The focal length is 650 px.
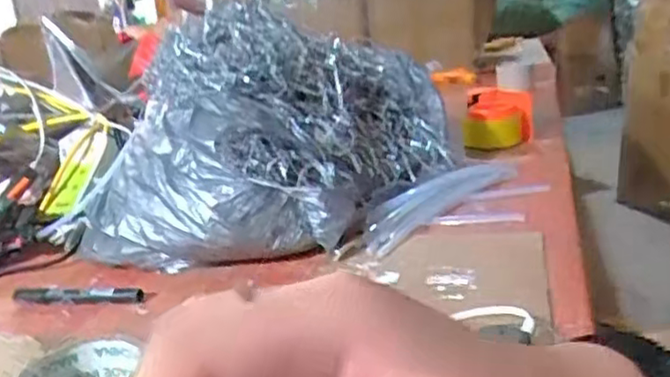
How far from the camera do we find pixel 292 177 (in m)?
0.67

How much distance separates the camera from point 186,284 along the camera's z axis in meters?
0.63

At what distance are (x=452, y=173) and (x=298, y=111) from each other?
0.689 feet

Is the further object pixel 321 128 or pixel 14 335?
pixel 321 128

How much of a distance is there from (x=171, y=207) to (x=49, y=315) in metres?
0.15

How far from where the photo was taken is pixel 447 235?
68.7 cm

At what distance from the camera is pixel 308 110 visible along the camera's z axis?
2.426ft

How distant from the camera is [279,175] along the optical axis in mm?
667

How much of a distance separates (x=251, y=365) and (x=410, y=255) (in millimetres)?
493

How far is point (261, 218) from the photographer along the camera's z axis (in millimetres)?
629

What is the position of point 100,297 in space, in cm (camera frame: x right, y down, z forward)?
(-22.2, 10.2, 61.5)

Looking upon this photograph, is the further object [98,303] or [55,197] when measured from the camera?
[55,197]

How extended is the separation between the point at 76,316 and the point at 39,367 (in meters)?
0.18

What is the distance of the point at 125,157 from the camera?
722mm

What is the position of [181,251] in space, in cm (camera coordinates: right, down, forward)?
(-15.5, 6.3, 65.6)

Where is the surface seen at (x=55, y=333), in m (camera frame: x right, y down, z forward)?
(-0.240, 0.124, 0.559)

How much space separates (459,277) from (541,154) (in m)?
0.41

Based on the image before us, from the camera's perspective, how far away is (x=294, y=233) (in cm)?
62.8

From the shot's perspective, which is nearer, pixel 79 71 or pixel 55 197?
pixel 55 197

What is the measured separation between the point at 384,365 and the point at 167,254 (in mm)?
521

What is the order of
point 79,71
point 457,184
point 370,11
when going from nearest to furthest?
point 457,184 → point 79,71 → point 370,11

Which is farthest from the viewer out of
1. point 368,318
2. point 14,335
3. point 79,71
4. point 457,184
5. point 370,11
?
point 370,11

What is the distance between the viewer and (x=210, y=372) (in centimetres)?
16.4
